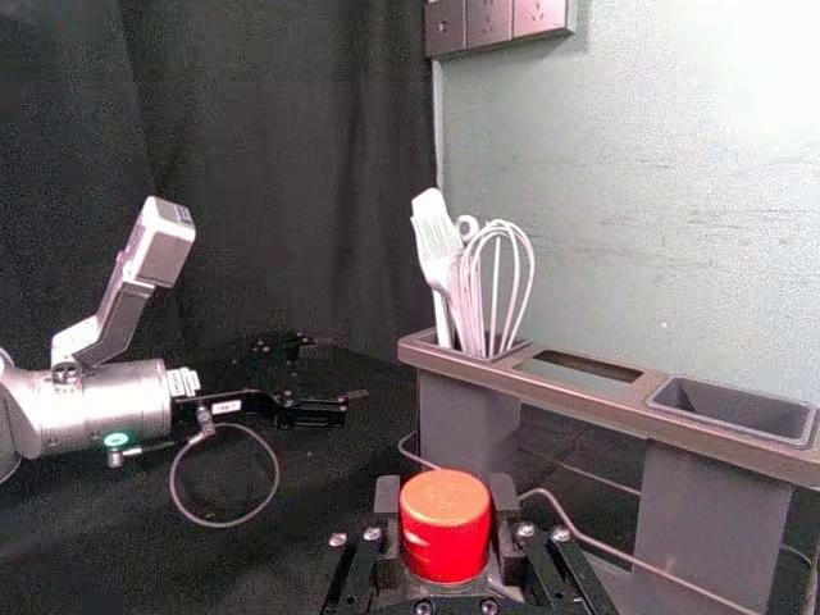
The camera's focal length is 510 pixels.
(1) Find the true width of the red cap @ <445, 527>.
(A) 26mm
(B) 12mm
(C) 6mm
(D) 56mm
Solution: A
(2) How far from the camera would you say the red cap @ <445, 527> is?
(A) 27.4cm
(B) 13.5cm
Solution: B
